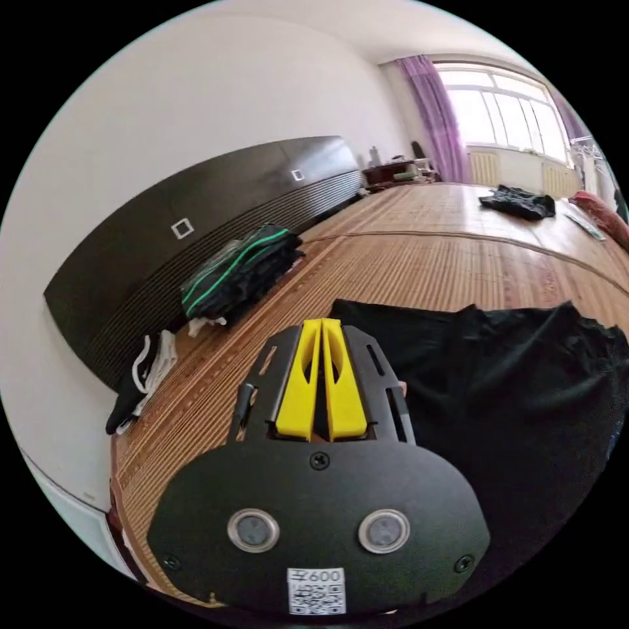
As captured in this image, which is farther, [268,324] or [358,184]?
[358,184]

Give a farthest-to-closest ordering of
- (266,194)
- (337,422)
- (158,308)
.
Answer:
1. (266,194)
2. (158,308)
3. (337,422)

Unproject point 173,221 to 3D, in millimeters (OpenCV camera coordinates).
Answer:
(-645, -436, 601)

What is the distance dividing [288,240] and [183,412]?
51.6 cm

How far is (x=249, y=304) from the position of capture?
1.600 feet

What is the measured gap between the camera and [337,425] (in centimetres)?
6.2

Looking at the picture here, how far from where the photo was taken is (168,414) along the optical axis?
302 millimetres

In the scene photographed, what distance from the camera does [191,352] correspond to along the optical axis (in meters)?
0.46

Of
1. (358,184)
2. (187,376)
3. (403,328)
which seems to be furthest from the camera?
(358,184)

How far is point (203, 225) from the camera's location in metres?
0.70

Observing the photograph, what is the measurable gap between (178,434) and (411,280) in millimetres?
554

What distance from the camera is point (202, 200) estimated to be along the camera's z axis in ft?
2.18

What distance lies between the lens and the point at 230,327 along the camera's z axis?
46.3 centimetres

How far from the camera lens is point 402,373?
22.2 centimetres

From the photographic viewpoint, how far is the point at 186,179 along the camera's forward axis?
0.58 meters

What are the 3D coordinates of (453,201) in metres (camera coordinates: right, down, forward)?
(0.605, -0.527, 0.595)

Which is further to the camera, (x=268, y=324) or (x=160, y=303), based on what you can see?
(x=160, y=303)

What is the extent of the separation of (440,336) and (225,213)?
3.233ft

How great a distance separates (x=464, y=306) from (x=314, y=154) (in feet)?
4.75

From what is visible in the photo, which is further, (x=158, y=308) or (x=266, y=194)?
(x=266, y=194)

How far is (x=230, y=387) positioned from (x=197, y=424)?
100mm

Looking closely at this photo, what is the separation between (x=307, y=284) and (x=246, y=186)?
78.0 cm

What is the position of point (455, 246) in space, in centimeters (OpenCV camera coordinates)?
(33.9, -17.8, 36.1)
